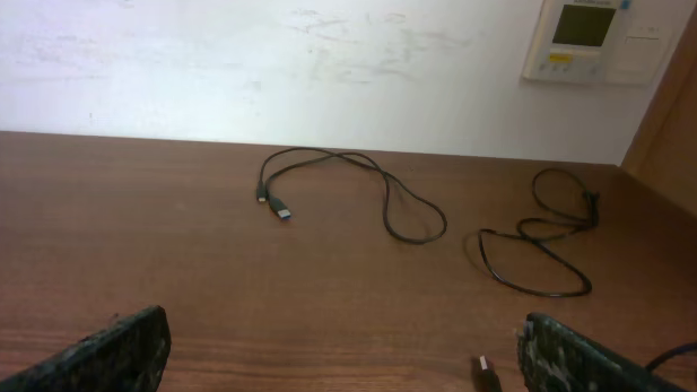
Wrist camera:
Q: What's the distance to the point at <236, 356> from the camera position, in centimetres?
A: Roughly 27.4 cm from the viewpoint.
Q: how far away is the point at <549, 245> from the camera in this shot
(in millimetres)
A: Maybe 436 mm.
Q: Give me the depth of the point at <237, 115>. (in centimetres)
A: Looks like 59.3 cm.
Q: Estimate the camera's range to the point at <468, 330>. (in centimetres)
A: I'd estimate 31.5 cm.
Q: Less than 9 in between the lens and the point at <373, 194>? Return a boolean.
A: false
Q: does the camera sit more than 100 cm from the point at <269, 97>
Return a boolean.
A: false
